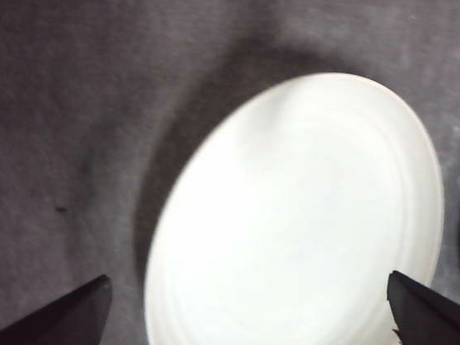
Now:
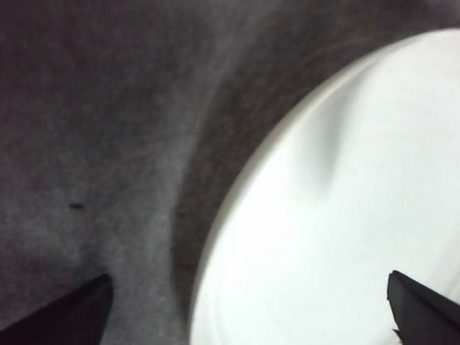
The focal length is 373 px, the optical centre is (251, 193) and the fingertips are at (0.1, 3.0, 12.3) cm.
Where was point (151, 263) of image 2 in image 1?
[118, 256]
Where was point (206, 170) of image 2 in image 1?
[157, 183]
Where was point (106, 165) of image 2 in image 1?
[81, 179]
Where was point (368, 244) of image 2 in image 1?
[302, 244]
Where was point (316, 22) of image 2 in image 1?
[232, 75]
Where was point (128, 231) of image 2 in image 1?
[99, 230]
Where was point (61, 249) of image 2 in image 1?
[50, 242]
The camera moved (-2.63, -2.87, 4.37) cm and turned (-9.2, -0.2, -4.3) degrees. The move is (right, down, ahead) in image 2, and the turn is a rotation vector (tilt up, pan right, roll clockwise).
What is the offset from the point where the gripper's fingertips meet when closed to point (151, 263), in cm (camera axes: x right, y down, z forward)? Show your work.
Match in image 1: (118, 256)
Lens distortion: small
Without the rotation = (118, 256) rotated by (9.2, 0.2, 4.3) degrees = (119, 186)
Parallax in y = 186 − 263 = -77 px
Pixels from centre = 186 − 193 = -7 px
Depth = (focal length × move down − pixels from centre × move ahead) ÷ parallax = (373 × (-2.87) − (-7) × 4.37) ÷ (-77) = (-1070.51 − (-30.59)) ÷ (-77) = -1039.92 ÷ (-77) = 13.5 cm
Right of the camera = (x − centre x) × depth ÷ focal length = (151 − 251) × 13.5 ÷ 373 = -3.6 cm
Down from the camera = (y − centre y) × depth ÷ focal length = (263 − 193) × 13.5 ÷ 373 = 2.5 cm
Offset = (right, down, depth) − fingertips = (-3.6, 2.5, 13.5) − (0.1, 3.0, 12.3) = (-3.7, -0.5, 1.2) cm
Between the fingers? maybe
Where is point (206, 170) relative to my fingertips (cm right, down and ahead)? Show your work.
Match in image 1: (157, 183)
Lens distortion: small
Without the rotation = (157, 183) rotated by (9.2, 0.2, 4.3) degrees = (160, 115)
Parallax in y = 115 − 170 = -55 px
Pixels from centre = 115 − 193 = -78 px
Depth = (focal length × move down − pixels from centre × move ahead) ÷ parallax = (373 × (-2.87) − (-78) × 4.37) ÷ (-55) = (-1070.51 − (-340.86)) ÷ (-55) = -729.65 ÷ (-55) = 13.3 cm
Right of the camera = (x − centre x) × depth ÷ focal length = (206 − 251) × 13.3 ÷ 373 = -1.6 cm
Down from the camera = (y − centre y) × depth ÷ focal length = (170 − 193) × 13.3 ÷ 373 = -0.8 cm
Offset = (right, down, depth) − fingertips = (-1.6, -0.8, 13.3) − (0.1, 3.0, 12.3) = (-1.7, -3.8, 1.0) cm
Between the fingers? no
